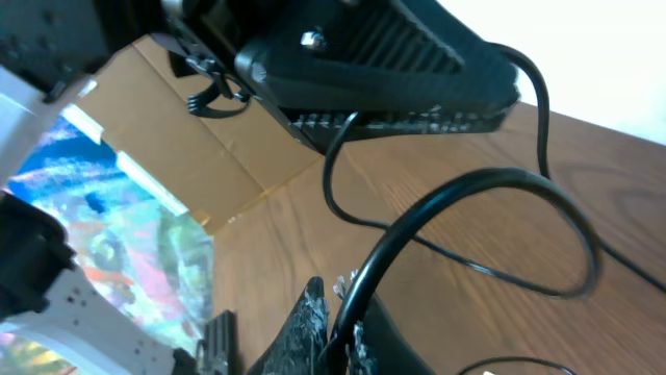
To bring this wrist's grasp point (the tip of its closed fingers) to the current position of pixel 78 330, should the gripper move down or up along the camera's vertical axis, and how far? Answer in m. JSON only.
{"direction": "down", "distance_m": 0.111}

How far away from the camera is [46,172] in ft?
2.689

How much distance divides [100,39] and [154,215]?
2.929ft

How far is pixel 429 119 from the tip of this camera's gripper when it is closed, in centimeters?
6.9

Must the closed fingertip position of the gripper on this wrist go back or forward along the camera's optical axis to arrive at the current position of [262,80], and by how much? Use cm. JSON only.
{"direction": "forward", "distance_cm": 1.9}

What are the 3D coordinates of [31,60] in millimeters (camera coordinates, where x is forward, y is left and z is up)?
(163, 146, 61)

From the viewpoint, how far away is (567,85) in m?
0.564

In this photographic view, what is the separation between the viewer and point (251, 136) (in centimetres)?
91.2

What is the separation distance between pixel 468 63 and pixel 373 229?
1.879ft

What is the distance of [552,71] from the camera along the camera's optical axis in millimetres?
576

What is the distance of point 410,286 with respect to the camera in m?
0.525

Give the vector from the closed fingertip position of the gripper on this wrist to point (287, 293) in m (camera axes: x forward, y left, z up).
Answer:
(0.563, 0.082, -0.174)

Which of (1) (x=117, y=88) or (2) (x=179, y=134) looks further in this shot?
(2) (x=179, y=134)

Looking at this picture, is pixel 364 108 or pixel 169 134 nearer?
pixel 364 108

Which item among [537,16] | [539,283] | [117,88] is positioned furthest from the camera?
[117,88]

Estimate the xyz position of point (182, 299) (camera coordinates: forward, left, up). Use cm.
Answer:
(109.7, 48.1, -37.0)

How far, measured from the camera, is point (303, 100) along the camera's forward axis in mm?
119

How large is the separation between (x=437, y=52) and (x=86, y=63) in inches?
6.56

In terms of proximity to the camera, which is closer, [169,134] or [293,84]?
[293,84]

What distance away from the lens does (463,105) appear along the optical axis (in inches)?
3.94

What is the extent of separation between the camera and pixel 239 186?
0.971 meters

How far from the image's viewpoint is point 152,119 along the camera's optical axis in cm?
82.7

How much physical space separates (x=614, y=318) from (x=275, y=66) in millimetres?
451

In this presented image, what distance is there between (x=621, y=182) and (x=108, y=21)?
0.597 metres

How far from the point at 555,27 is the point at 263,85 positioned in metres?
0.583

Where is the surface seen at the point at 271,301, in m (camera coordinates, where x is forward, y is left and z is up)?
(0.667, 0.116, -0.228)

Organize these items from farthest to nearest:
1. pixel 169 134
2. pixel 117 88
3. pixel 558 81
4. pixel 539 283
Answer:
pixel 169 134, pixel 117 88, pixel 558 81, pixel 539 283
